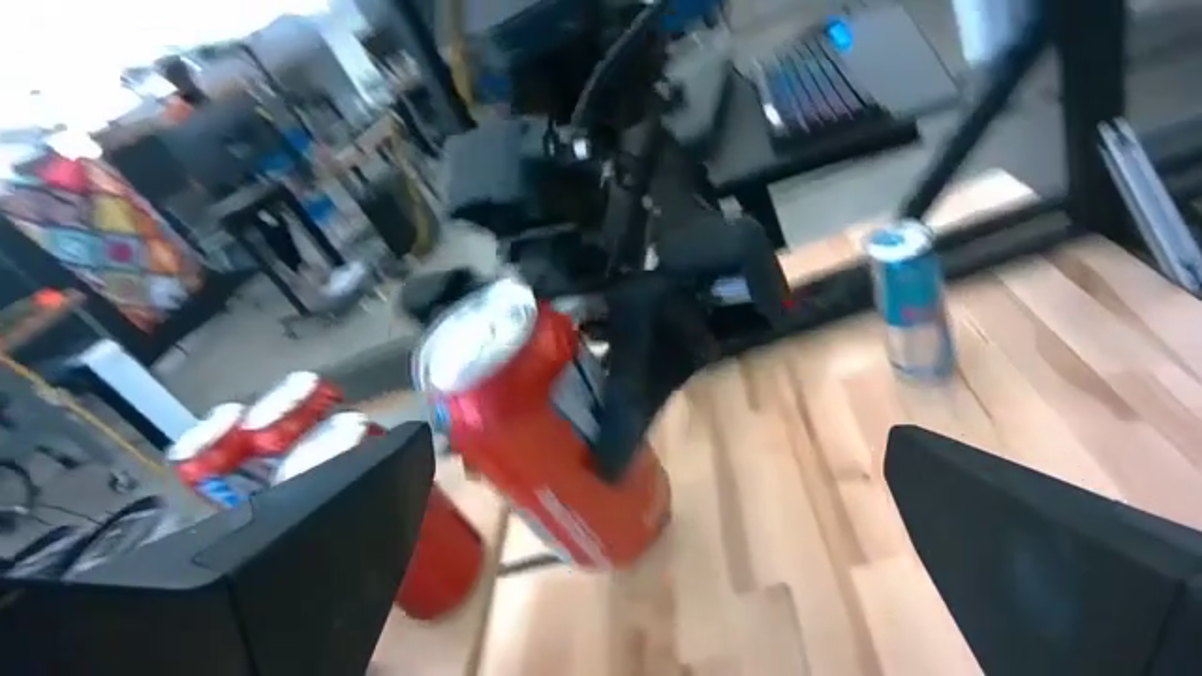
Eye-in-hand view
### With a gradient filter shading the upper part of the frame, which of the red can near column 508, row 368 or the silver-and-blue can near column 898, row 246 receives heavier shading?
the silver-and-blue can

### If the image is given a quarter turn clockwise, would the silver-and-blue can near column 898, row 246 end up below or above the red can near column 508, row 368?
below

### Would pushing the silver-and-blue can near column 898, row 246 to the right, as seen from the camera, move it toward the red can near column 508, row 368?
no

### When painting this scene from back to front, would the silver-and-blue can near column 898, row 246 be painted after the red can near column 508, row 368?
no

